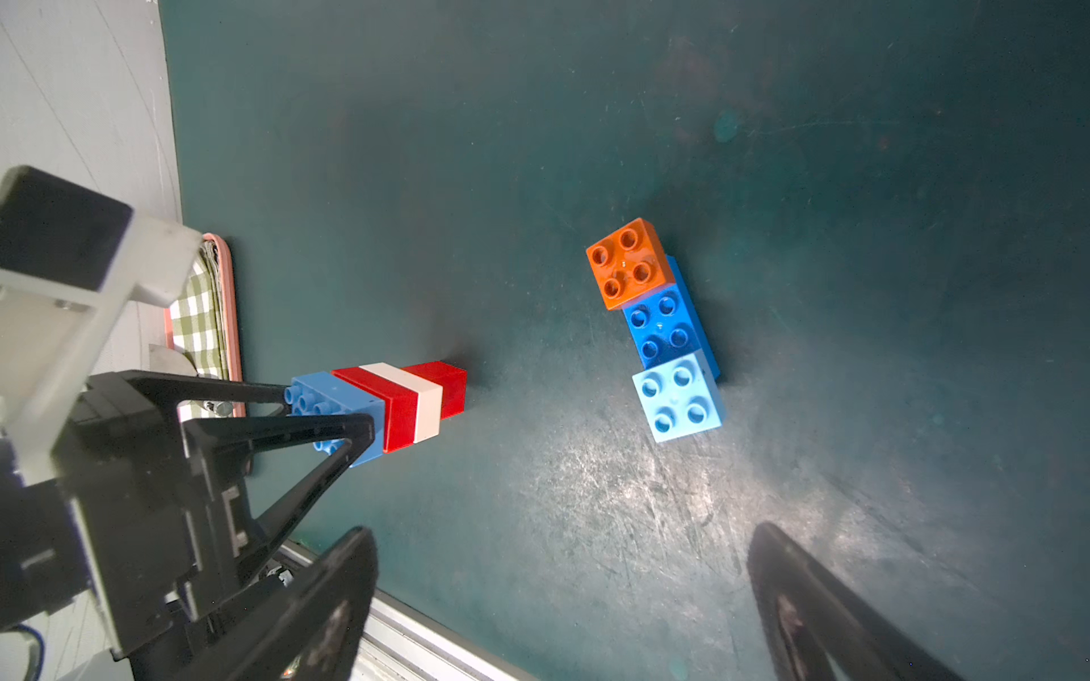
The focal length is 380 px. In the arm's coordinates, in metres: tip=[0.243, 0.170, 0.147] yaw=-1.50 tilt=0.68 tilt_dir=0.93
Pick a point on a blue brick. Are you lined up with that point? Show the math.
Blue brick: at (661, 327)
Spot straight below the gripper: (660, 445)
Gap right in the image: about -0.005 m
Gap up in the image: about 0.052 m
Image right, in the arm's axes = (cos(yaw), sin(yaw)) = (cos(-1.50), sin(-1.50)) = (0.071, -0.997)
Image up, in the arm's axes = (-sin(yaw), cos(yaw)) = (0.997, 0.071)
Move = gap right * image right + gap up * image up = -0.005 * (0.071, -0.997) + 0.052 * (0.997, 0.071) = (0.051, 0.009) m
Target = tip + move = (0.243, 0.170) + (0.051, 0.009) = (0.294, 0.179) m
Length of the move = sqrt(0.051^2 + 0.009^2) = 0.052 m
Lined up (within 0.02 m)? 0.052 >= 0.02, so no
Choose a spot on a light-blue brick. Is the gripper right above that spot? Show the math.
Light-blue brick: at (678, 395)
Spot straight below the gripper: (660, 445)
Gap right in the image: about 0.008 m
Gap up in the image: about 0.023 m
Image right, in the arm's axes = (cos(yaw), sin(yaw)) = (cos(-1.50), sin(-1.50)) = (0.071, -0.997)
Image up, in the arm's axes = (-sin(yaw), cos(yaw)) = (0.997, 0.071)
Move = gap right * image right + gap up * image up = 0.008 * (0.071, -0.997) + 0.023 * (0.997, 0.071) = (0.023, -0.006) m
Target = tip + move = (0.243, 0.170) + (0.023, -0.006) = (0.266, 0.164) m
Length of the move = sqrt(0.023^2 + (-0.006)^2) = 0.024 m
Lined up (within 0.02 m)? 0.024 >= 0.02, so no
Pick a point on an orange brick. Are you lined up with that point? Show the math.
Orange brick: at (631, 263)
Spot straight below the gripper: (660, 445)
Gap right in the image: about -0.015 m
Gap up in the image: about 0.080 m
Image right, in the arm's axes = (cos(yaw), sin(yaw)) = (cos(-1.50), sin(-1.50)) = (0.071, -0.997)
Image up, in the arm's axes = (-sin(yaw), cos(yaw)) = (0.997, 0.071)
Move = gap right * image right + gap up * image up = -0.015 * (0.071, -0.997) + 0.080 * (0.997, 0.071) = (0.079, 0.021) m
Target = tip + move = (0.243, 0.170) + (0.079, 0.021) = (0.322, 0.191) m
Length of the move = sqrt(0.079^2 + 0.021^2) = 0.082 m
Lined up (within 0.02 m)? 0.082 >= 0.02, so no
